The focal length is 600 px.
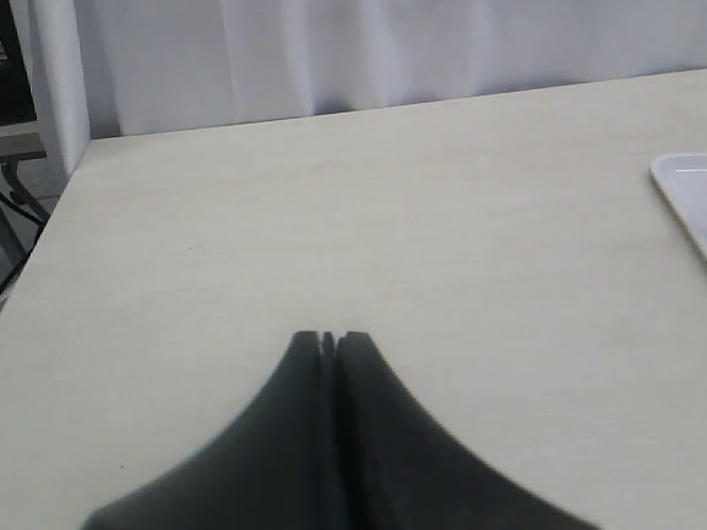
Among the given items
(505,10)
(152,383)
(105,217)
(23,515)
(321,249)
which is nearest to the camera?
(23,515)

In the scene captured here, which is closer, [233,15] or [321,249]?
[321,249]

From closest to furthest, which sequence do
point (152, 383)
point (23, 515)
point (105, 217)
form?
point (23, 515)
point (152, 383)
point (105, 217)

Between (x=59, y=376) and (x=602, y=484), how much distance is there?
31.7 cm

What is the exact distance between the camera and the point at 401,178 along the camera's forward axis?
53.9 cm

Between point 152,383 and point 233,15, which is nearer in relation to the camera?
point 152,383

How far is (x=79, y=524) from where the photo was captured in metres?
0.310

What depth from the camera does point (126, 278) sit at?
45.7cm

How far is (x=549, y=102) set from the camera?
2.072ft

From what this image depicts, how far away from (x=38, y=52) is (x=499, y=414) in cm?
53.1

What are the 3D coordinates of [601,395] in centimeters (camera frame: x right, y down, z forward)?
(13.1, 6.9, 32.7)

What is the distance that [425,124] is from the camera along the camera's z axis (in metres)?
0.617

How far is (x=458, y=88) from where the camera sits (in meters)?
0.658

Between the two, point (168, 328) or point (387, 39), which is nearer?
point (168, 328)

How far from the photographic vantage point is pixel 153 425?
342mm

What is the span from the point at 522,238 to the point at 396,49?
0.284m

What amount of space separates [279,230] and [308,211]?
3.4cm

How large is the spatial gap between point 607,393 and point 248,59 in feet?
1.554

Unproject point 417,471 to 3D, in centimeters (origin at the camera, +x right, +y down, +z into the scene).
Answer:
(0.7, 2.4, 7.1)

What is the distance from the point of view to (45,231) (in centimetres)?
52.3

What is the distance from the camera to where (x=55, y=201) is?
0.589 m

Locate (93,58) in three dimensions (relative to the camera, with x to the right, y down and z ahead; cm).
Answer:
(-26.8, -21.4, 61.6)

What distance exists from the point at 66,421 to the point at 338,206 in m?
0.261
